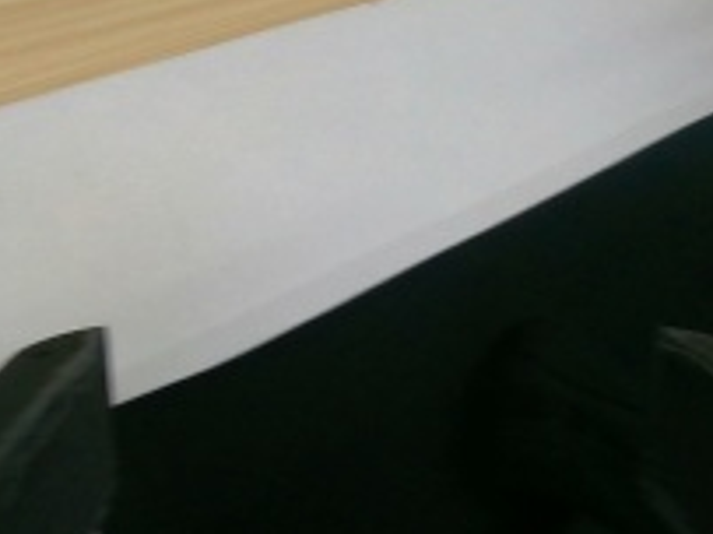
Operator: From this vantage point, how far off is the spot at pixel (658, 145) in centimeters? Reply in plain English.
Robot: The spot at pixel (658, 145) sits about 30.4 cm away.
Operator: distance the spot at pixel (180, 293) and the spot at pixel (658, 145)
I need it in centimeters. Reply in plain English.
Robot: approx 19.6 cm
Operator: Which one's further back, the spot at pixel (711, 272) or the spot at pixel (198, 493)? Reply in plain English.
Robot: Looks like the spot at pixel (711, 272).
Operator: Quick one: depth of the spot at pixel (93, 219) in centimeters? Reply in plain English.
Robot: Looks like 22.2 cm.
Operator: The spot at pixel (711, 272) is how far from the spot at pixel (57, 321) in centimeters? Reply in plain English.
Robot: Approximately 21.3 cm.
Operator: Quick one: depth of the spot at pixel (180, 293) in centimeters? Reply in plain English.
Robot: Somewhere near 21.3 cm.
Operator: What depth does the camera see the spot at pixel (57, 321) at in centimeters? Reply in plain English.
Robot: I'd say 19.9 cm.
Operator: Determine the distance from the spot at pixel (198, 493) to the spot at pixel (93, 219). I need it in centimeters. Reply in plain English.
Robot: I'd say 9.2 cm.
